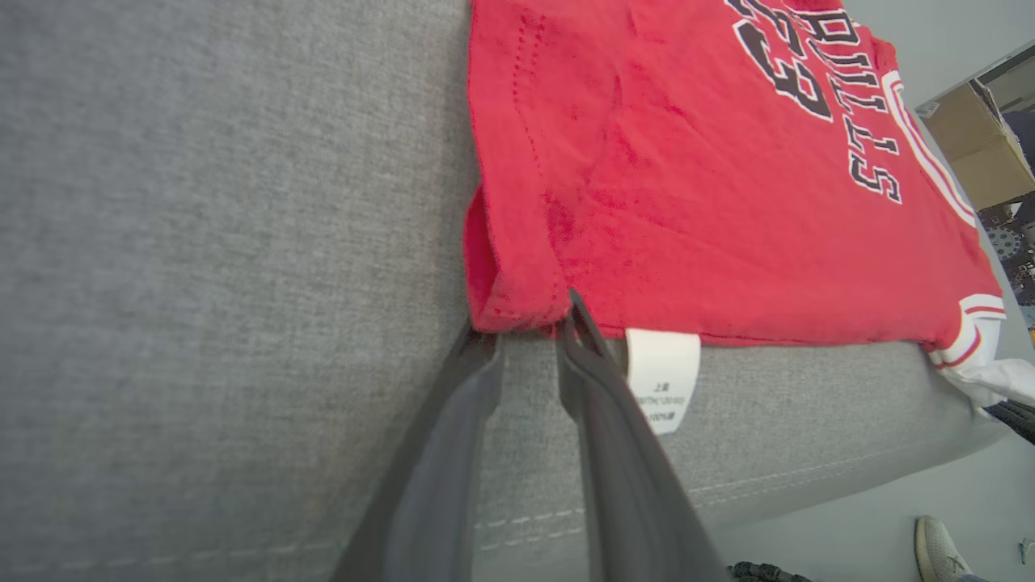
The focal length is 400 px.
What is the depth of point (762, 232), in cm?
14.6
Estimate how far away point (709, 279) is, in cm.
12.7
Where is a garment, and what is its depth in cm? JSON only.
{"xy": [716, 187], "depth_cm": 13.9}
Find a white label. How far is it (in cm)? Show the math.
Location: (663, 350)
Opposite edges: (663, 331), (663, 433)
Apparent span = 433 - 331 = 102 px
Actual span ~ 3.0 cm
Distance = focal length * actual span / apparent span = 400 * 3.0 / 102 = 11.8 cm
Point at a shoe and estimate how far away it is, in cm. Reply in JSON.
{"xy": [943, 556], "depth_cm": 65.2}
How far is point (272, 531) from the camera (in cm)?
6.8
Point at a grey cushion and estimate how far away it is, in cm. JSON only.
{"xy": [238, 168], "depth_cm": 7.2}
